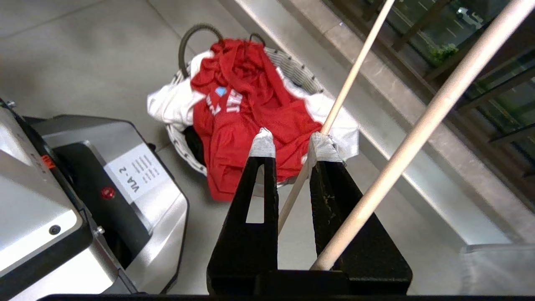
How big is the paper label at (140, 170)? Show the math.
Actual size: about 9.8 cm
Opposite edges: (116, 185), (157, 160)
Apparent size = sqrt((157 - 116)^2 + (185 - 160)^2) = 48 px
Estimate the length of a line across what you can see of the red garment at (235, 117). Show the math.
Actual size: about 22.4 cm
Opposite edges: (197, 132), (292, 95)
Apparent size = sqrt((292 - 197)^2 + (132 - 95)^2) = 102 px
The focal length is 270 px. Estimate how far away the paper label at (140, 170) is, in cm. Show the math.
Depth = focal length * actual size / apparent size = 270 * 9.8 / 48 = 55.1 cm
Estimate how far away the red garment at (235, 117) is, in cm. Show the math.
Depth = focal length * actual size / apparent size = 270 * 22.4 / 102 = 59.3 cm
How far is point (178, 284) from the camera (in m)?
0.74
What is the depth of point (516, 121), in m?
0.70
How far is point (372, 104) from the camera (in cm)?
86.6
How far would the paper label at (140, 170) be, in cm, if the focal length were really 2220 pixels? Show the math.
Depth = focal length * actual size / apparent size = 2220 * 9.8 / 48 = 453.2 cm
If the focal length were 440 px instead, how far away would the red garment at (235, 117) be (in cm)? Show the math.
Depth = focal length * actual size / apparent size = 440 * 22.4 / 102 = 96.6 cm
